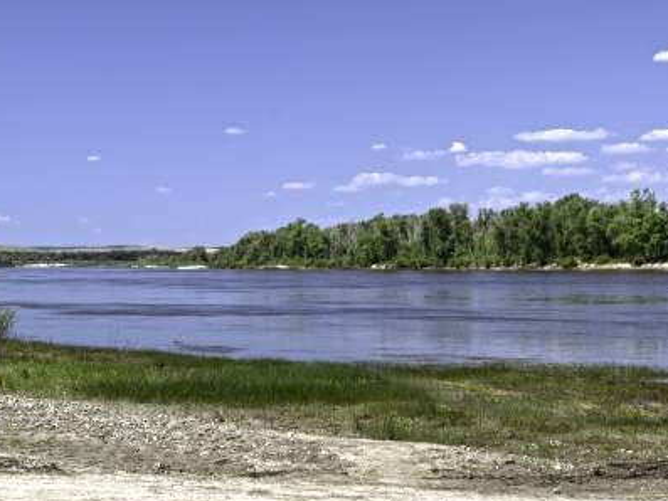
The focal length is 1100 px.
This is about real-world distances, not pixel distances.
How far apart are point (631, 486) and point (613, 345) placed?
37969 millimetres

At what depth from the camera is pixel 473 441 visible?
23995 mm

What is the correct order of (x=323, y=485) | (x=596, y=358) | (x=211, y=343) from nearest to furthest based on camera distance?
1. (x=323, y=485)
2. (x=596, y=358)
3. (x=211, y=343)

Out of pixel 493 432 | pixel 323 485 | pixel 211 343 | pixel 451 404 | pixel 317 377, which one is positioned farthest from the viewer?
pixel 211 343

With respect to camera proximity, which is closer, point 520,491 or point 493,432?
point 520,491

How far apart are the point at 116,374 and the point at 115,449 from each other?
55.9 ft

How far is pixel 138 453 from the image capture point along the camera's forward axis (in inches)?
747

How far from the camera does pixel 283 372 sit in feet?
125

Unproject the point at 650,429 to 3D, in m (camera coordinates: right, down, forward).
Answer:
(7.23, 4.14, 27.23)

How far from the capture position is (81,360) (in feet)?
145

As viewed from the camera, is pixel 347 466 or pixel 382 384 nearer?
pixel 347 466

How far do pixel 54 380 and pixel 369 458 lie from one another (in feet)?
50.0

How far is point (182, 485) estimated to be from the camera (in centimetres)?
1523

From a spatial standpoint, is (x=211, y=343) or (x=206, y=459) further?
(x=211, y=343)

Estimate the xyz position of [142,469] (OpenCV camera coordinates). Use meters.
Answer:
(-3.01, 3.44, 17.13)

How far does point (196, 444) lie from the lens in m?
20.4

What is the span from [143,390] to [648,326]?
4436 cm

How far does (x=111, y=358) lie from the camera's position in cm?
4655

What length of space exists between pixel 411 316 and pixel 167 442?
6215 cm

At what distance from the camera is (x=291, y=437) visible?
73.3 feet

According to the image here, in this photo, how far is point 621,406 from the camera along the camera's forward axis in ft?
105

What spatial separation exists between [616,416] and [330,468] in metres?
12.8

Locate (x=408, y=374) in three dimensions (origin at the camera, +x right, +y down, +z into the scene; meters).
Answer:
(2.50, 4.36, 39.96)
